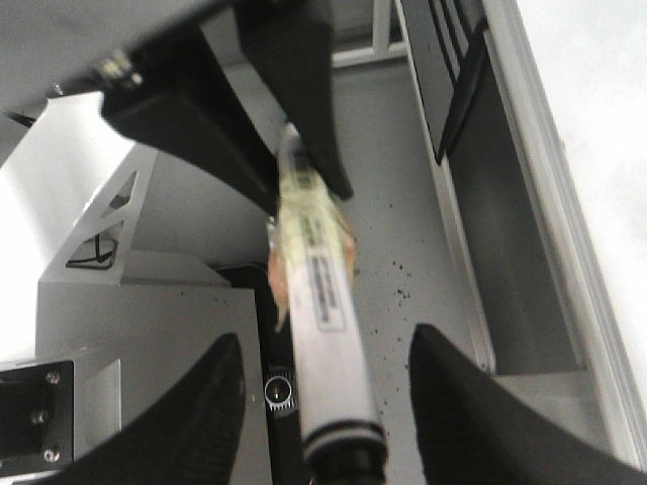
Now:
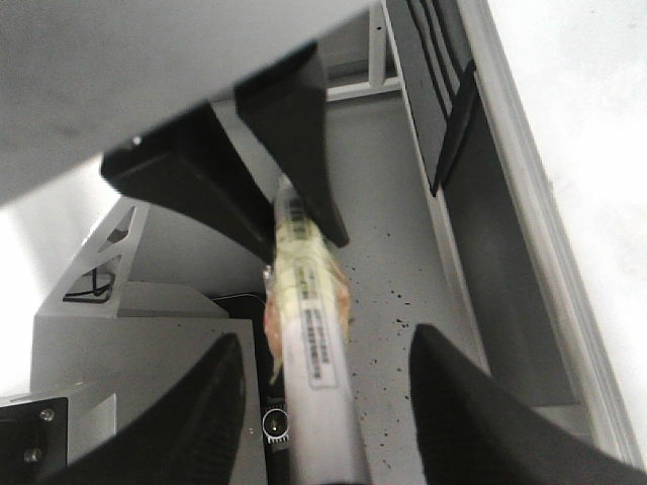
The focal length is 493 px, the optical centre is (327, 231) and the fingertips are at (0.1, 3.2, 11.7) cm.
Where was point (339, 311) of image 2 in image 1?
[345, 260]
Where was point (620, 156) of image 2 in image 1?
[635, 114]
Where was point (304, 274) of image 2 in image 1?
[310, 223]
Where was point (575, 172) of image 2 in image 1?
[589, 132]
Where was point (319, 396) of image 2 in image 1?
[328, 338]
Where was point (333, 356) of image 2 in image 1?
[341, 302]
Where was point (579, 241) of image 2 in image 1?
[591, 203]
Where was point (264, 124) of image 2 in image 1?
[268, 62]
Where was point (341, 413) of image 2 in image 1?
[351, 357]
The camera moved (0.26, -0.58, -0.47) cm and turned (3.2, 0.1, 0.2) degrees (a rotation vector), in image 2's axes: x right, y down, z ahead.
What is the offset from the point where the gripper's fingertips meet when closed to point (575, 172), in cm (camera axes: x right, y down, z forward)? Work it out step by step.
Same point in image 1: (589, 132)
Lens distortion: small
Corrected for the turn = (589, 132) rotated by (-3.2, -0.1, -0.2) degrees = (585, 160)
Parallax in y = 160 - 172 = -12 px
Pixels from centre = 160 - 231 = -71 px
Depth = (focal length × move down - pixels from centre × move ahead) / parallax = (493 × (-0.58) - (-71) × (-0.47)) / (-12) = (-285.94 - 33.37) / (-12) = -319.31 / (-12) = 26.6 cm
Right of the camera ≈ 13.2 cm
Down from the camera ≈ -3.2 cm
From the fingertips = (right, down, depth) - fingertips = (13.2, -3.2, 26.6) - (0.1, 3.2, 11.7) = (13.1, -6.4, 14.9) cm
Between the fingers? no
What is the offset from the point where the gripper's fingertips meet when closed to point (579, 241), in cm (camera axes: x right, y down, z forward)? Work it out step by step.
Same point in image 1: (591, 203)
Lens distortion: small
Corrected for the turn = (591, 203) rotated by (-3.2, -0.1, -0.2) degrees = (589, 230)
Parallax in y = 230 - 241 = -11 px
Pixels from centre = 230 - 231 = -1 px
Depth = (focal length × move down - pixels from centre × move ahead) / parallax = (493 × (-0.58) - (-1) × (-0.47)) / (-11) = (-285.94 - 0.47) / (-11) = -286.41 / (-11) = 26.0 cm
Right of the camera ≈ 13.1 cm
Down from the camera ≈ 0.5 cm
From the fingertips = (right, down, depth) - fingertips = (13.1, 0.5, 26.0) - (0.1, 3.2, 11.7) = (13.0, -2.7, 14.3) cm
Between the fingers? no
